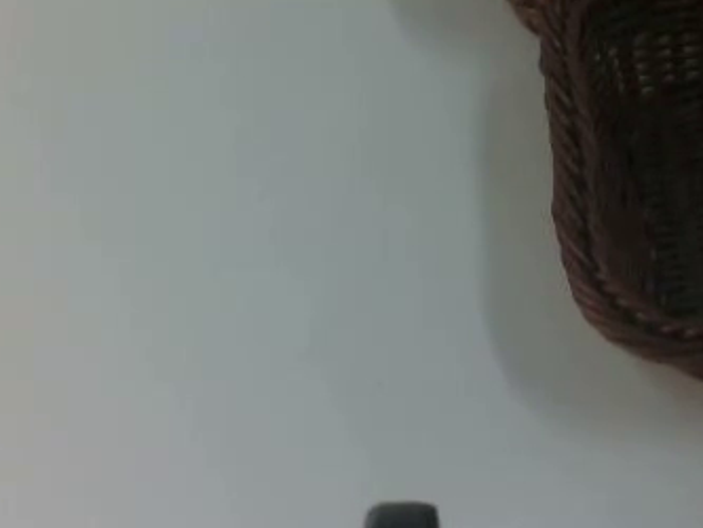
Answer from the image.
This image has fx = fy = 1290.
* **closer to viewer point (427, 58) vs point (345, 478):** Point (345, 478)
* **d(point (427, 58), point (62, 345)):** 20.8 centimetres
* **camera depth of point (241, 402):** 47.0 centimetres
